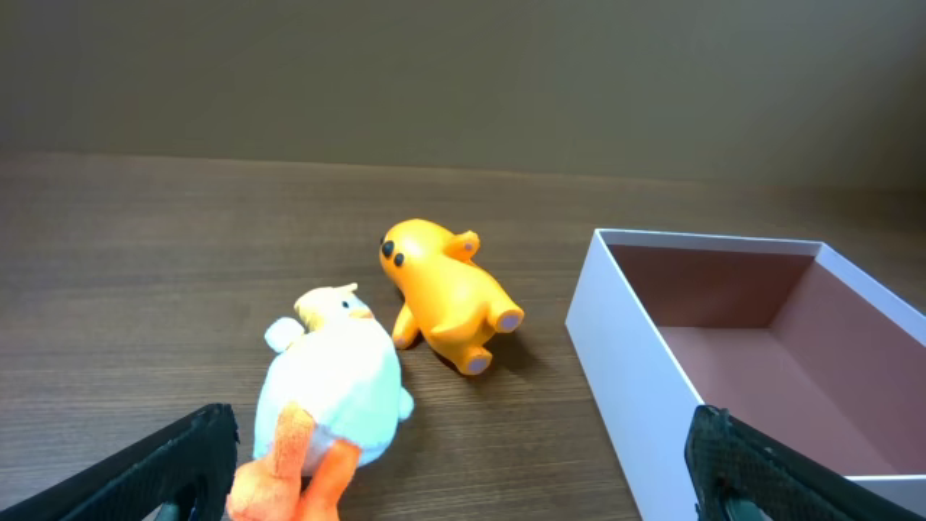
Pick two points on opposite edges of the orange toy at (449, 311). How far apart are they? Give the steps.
Physical span ≈ 13.0 cm
Opposite edges: (396, 224), (484, 369)
Apparent span = √((484 - 396)² + (369 - 224)²) = 170 px
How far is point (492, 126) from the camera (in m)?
0.601
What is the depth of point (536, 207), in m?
0.561
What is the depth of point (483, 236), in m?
0.490
